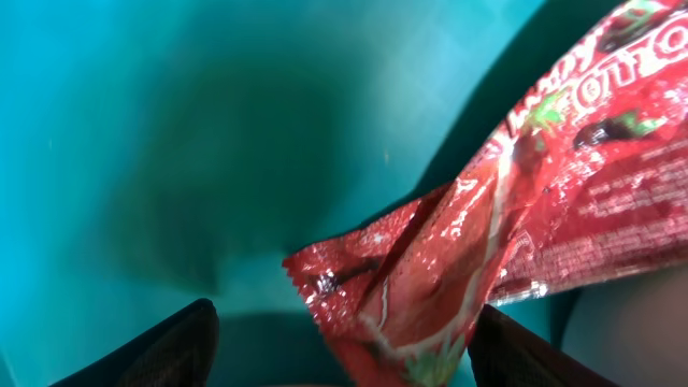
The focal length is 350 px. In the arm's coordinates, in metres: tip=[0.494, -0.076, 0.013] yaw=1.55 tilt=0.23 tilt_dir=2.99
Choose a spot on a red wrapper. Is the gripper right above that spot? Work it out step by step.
Red wrapper: at (505, 237)
Spot straight below the gripper: (341, 304)
Error right in the picture: about 0.041 m
Error up in the picture: about 0.025 m
Picture right, in the arm's axes = (cos(yaw), sin(yaw)) = (cos(1.55), sin(1.55)) = (0.021, 1.000)
Picture up, in the arm's axes = (-sin(yaw), cos(yaw)) = (-1.000, 0.021)
Move = error right * picture right + error up * picture up = 0.041 * (0.021, 1.000) + 0.025 * (-1.000, 0.021) = (-0.024, 0.042) m
Goal = tip + move = (0.494, -0.076) + (-0.024, 0.042) = (0.470, -0.034) m
Distance to move = sqrt((-0.024)^2 + 0.042^2) = 0.048 m
Lined up (within 0.02 m)? 0.048 >= 0.02, so no
